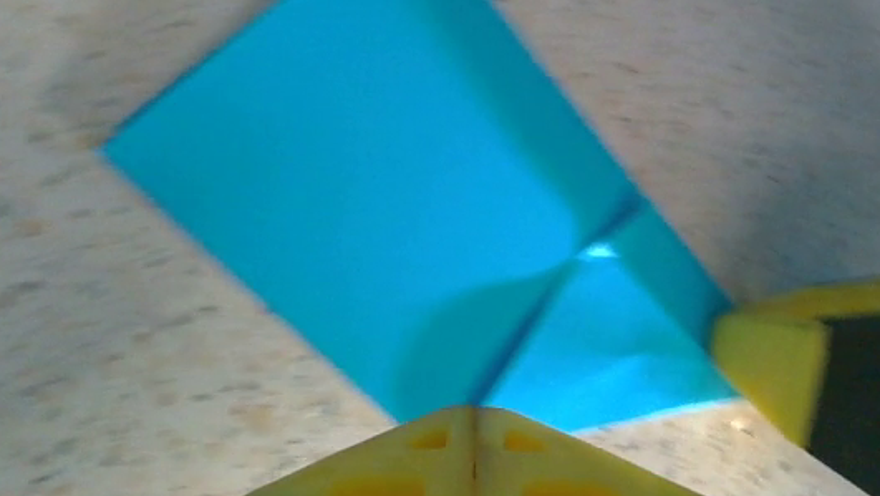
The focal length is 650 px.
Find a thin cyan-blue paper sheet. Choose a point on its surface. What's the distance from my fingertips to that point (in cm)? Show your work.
Where the fingertips would meet: at (474, 445), depth ≈ 9.3 cm
Thin cyan-blue paper sheet: at (375, 158), depth ≈ 15.8 cm
Ahead = object depth − fingertip depth = 15.8 − 9.3 = 6.5 cm
Right of the fingertips ≈ -2.3 cm
Down from the fingertips ≈ -4.6 cm
Distance = √(ahead² + right² + down²) = √(6.5² + (-2.3)² + (-4.6)²) = 8.3 cm
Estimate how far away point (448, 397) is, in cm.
16.0
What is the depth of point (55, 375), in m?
0.124
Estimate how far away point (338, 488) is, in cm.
7.0
